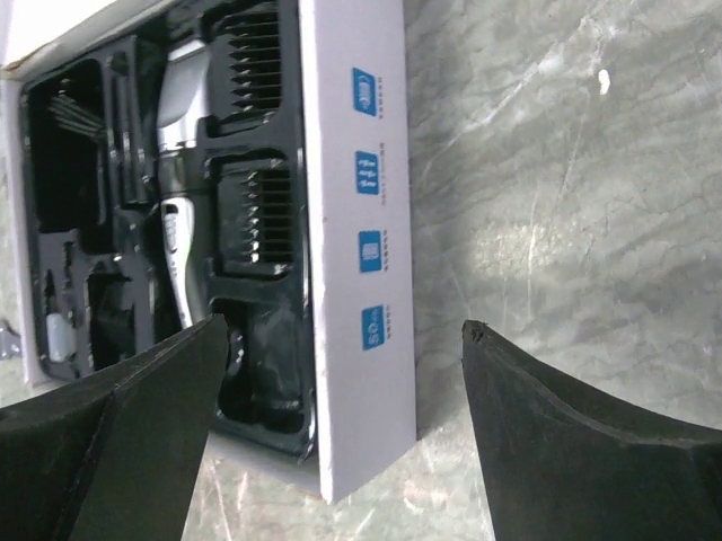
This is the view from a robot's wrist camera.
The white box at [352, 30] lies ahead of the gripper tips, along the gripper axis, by 9.7 centimetres.
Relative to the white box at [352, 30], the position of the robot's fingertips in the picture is lower.
